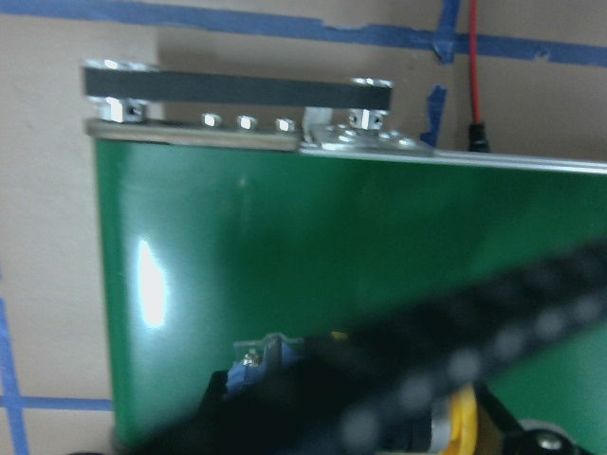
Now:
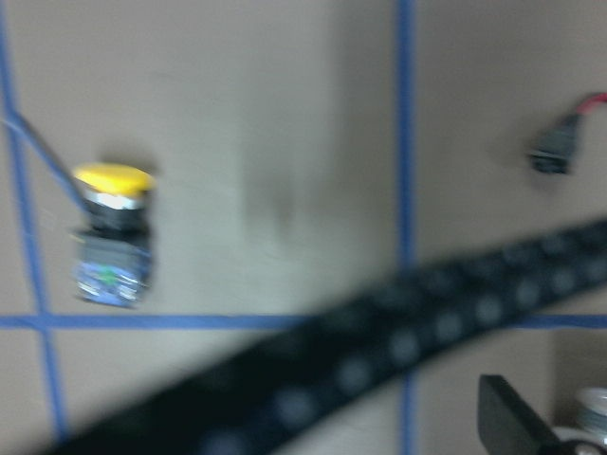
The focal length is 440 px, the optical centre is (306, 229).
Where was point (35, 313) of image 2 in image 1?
out of view
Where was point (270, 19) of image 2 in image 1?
out of view
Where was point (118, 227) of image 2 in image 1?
out of view
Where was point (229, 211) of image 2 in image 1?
out of view
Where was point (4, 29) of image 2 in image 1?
out of view
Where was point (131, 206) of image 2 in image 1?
out of view
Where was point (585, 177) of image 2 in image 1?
out of view
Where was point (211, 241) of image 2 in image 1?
out of view
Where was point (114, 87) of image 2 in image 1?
out of view
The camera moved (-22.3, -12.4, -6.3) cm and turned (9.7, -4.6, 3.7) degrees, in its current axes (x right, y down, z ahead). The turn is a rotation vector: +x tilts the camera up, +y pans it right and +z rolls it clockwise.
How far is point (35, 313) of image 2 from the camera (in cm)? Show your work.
Match in image 1: out of view, so can't triangulate
Estimated depth ≈ 29.5 cm
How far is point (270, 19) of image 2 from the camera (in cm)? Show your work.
Match in image 1: out of view, so can't triangulate
Estimated depth ≈ 26.0 cm
